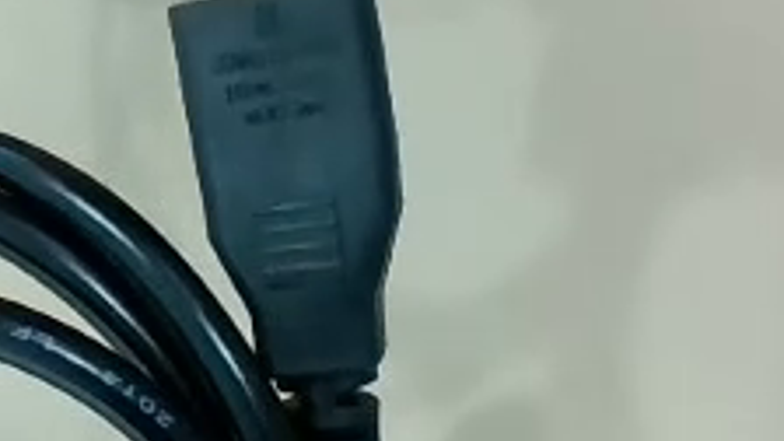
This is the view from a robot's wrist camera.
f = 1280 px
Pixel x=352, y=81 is 11.9 cm above the table.
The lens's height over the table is 24.5 cm.
